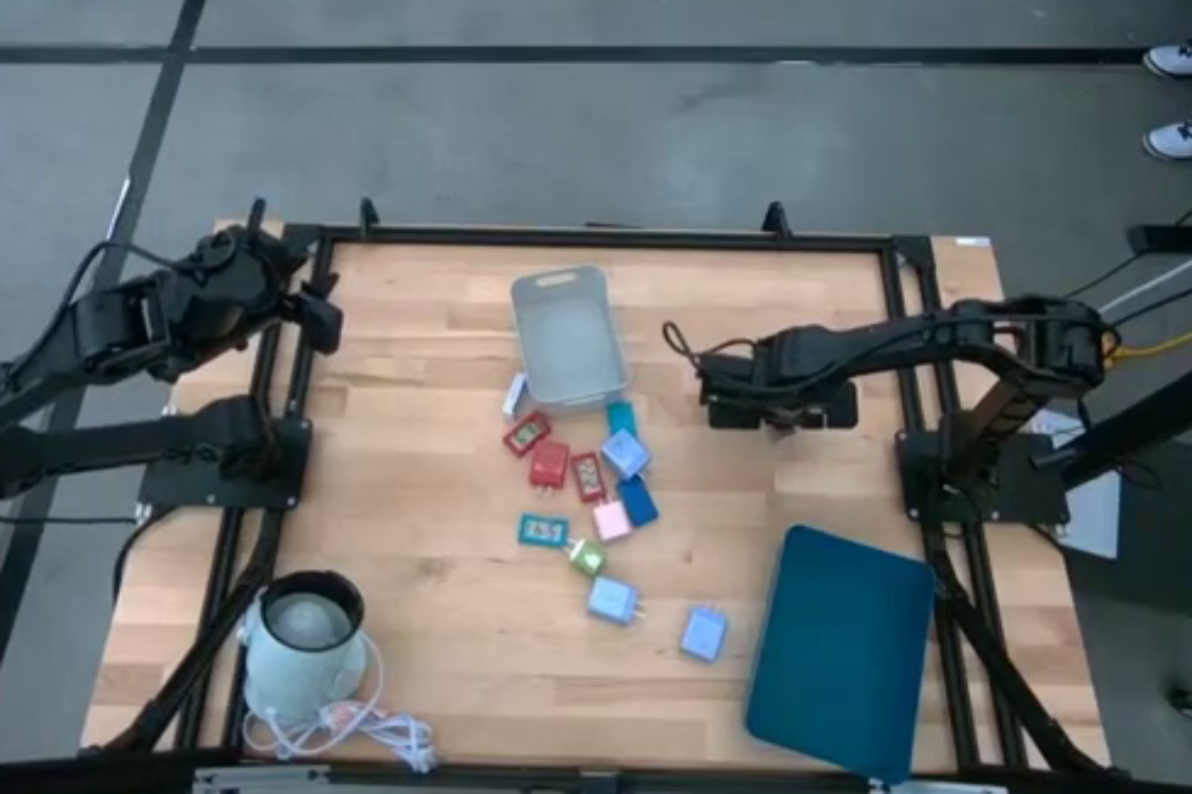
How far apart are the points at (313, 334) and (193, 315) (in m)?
0.13
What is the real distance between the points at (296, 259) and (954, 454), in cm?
78.6
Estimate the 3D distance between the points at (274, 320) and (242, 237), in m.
0.09
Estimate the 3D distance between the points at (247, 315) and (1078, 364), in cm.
76.4
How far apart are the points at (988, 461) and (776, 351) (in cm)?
28.8
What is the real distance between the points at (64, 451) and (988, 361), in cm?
92.7
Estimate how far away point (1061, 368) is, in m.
0.68
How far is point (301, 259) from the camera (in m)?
0.88
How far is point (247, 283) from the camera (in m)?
0.68
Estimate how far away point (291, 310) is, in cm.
80.3
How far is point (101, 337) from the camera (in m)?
0.66
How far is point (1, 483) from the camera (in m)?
0.77
